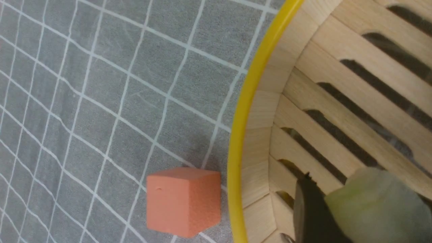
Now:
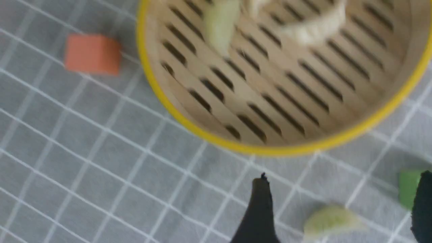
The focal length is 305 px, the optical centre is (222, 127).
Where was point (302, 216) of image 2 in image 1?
out of view
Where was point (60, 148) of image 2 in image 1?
out of view
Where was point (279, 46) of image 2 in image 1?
out of view
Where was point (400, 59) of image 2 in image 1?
out of view
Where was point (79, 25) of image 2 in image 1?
[168, 147]
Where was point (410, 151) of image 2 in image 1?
out of view
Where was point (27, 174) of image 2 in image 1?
out of view
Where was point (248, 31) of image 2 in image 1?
out of view
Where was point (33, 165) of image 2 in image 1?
out of view
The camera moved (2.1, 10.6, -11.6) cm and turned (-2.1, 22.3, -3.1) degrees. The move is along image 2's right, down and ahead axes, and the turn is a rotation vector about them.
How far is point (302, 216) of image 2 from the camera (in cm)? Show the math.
Match in image 1: out of view, so can't triangulate
Depth by eye ~ 28.4 cm
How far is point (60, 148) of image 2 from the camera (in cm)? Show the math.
Match in image 1: out of view, so can't triangulate
Depth by eye ~ 32.5 cm
